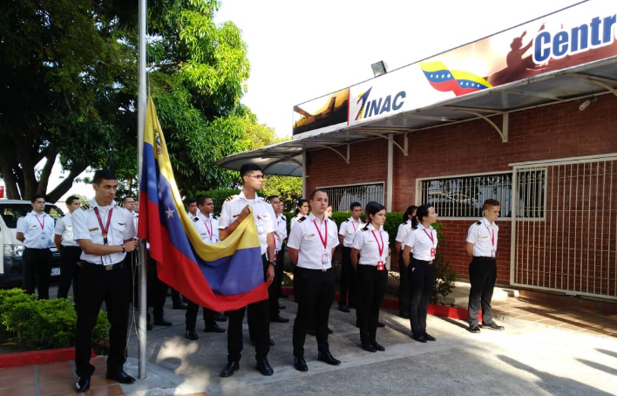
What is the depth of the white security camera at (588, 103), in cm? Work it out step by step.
Opposite edges: (578, 109), (596, 96)
Physical span ≈ 37.4 cm
Span in pixels = √((596 - 578)² + (109 - 96)²) = 22 px
Focal length ≈ 470 px
Distance = focal length × physical span / span in pixels = 470 × 37.4 / 22 = 799.0 cm
